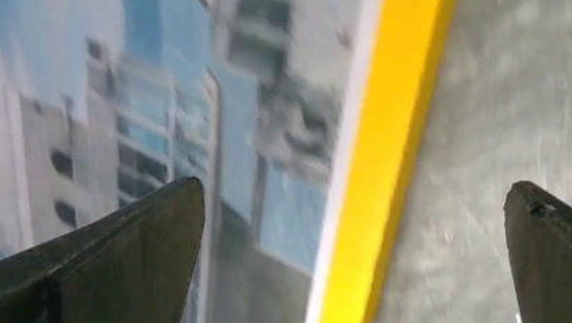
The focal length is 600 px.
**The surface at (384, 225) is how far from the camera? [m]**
About 0.252 meters from the camera.

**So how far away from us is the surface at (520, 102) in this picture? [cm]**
20.6 centimeters, roughly.

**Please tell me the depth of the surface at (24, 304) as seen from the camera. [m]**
Looks like 0.082 meters.

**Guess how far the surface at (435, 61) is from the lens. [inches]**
Looks like 8.5 inches.

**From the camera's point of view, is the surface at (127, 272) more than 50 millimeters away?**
yes

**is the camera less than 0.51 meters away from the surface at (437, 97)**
yes

